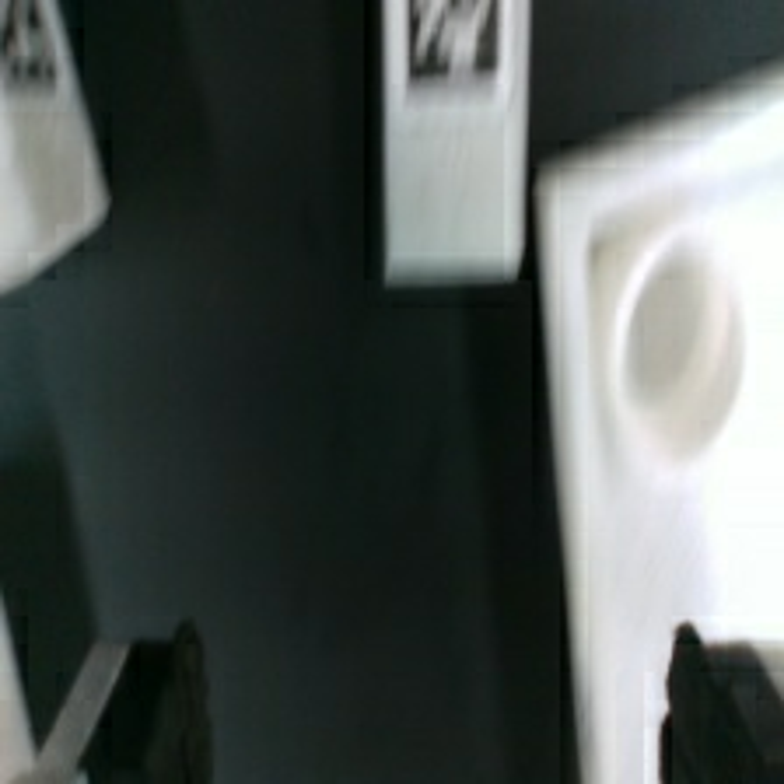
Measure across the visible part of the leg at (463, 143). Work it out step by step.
Physical size: about 3.2 cm
Edge pixels: (383, 143), (526, 143)
Apparent size = 526 - 383 = 143 px
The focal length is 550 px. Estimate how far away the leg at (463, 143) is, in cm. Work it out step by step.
Distance = focal length * physical size / apparent size = 550 * 3.2 / 143 = 12.3 cm
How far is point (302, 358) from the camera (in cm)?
16.5
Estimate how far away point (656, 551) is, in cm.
16.1
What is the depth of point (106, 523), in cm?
18.0
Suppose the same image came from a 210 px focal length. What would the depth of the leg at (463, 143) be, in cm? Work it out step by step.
Distance = focal length * physical size / apparent size = 210 * 3.2 / 143 = 4.7 cm
